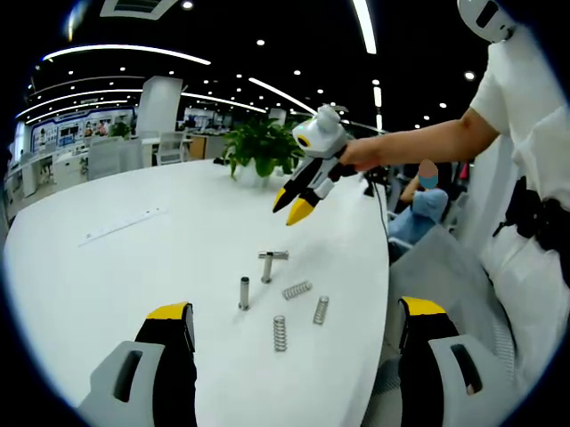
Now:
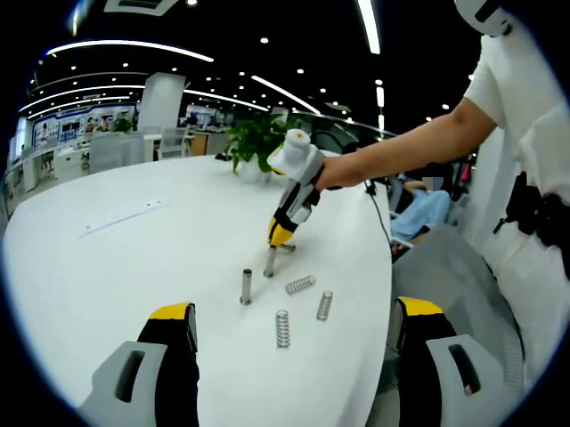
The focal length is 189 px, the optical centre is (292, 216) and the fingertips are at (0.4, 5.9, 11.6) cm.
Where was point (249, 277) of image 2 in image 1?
[247, 284]
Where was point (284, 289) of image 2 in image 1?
[281, 295]
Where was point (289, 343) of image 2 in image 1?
[287, 347]
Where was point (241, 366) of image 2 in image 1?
[240, 370]
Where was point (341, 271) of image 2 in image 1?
[338, 275]
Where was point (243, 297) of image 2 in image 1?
[241, 303]
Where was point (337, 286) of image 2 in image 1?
[334, 289]
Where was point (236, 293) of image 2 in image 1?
[234, 299]
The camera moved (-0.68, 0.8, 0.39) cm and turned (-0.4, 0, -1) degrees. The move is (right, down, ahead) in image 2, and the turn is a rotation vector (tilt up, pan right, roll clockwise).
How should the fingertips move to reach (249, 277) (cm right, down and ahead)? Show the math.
Match in image 1: (247, 284)
Lens distortion: small
Corrected for the turn = (247, 284) rotated by (0.4, 0, 1) degrees = (246, 282)
Disparity in y = 282 − 277 = 5 px, too small to triangulate
Depth ≈ 22.0 cm
Right of the camera ≈ -5.2 cm
Down from the camera ≈ 7.5 cm
From the fingertips = (right, down, depth) − fingertips = (-5.2, 7.5, 22.0) − (0.4, 5.9, 11.6) = (-5.6, 1.6, 10.4) cm
Is that point where the fingertips would close? no
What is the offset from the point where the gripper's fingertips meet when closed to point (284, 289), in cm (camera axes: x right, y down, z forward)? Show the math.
Match in image 1: (281, 295)
Lens distortion: small
Corrected for the turn = (281, 295) rotated by (0.4, 0, 1) degrees = (280, 293)
Disparity in x = 280 − 284 = -4 px, too small to triangulate
Depth ≈ 28.5 cm
Right of the camera ≈ -1.3 cm
Down from the camera ≈ 11.8 cm
From the fingertips = (right, down, depth) − fingertips = (-1.3, 11.8, 28.5) − (0.4, 5.9, 11.6) = (-1.7, 5.9, 16.9) cm
Is that point where the fingertips would close? no
